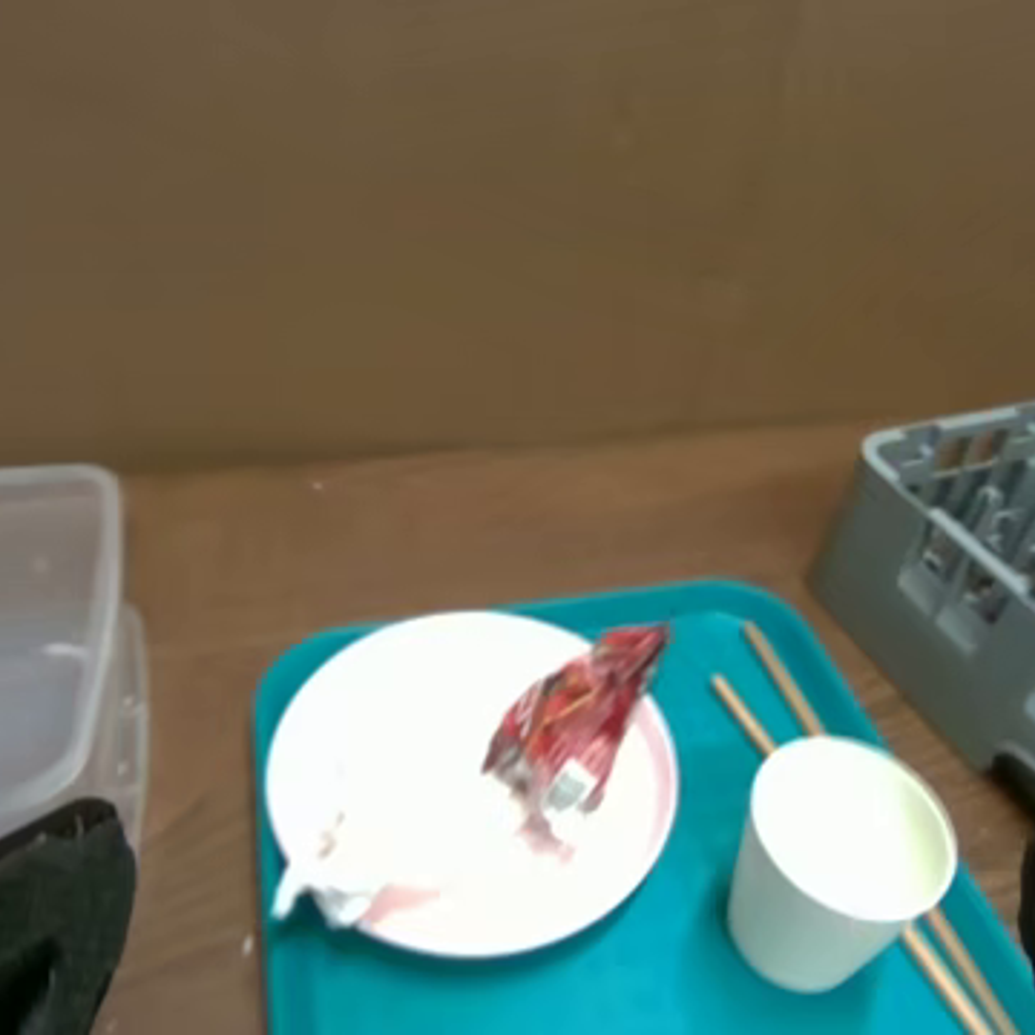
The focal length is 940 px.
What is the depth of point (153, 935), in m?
0.373
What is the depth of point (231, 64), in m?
0.462
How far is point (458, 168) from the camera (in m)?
0.528
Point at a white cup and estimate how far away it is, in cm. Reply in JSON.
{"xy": [843, 875], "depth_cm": 35.2}
